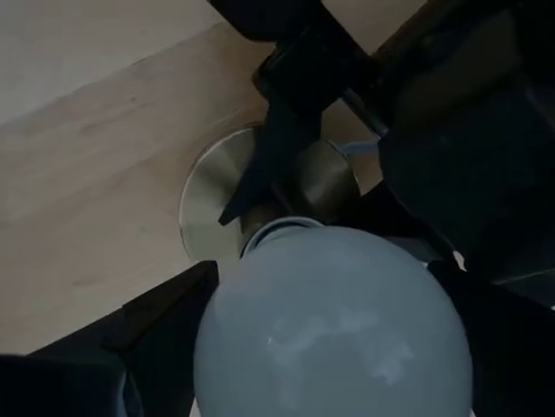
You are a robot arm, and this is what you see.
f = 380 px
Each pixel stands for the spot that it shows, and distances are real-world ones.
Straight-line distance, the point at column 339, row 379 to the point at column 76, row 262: 18.4 cm.
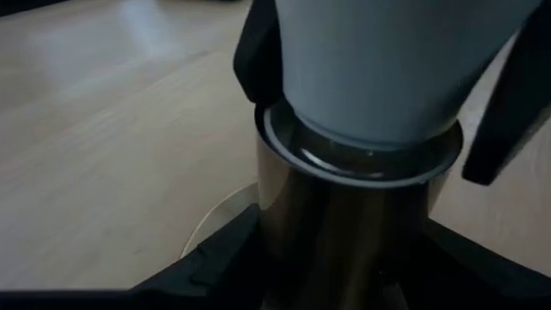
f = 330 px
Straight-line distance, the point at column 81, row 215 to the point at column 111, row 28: 22.7 cm.
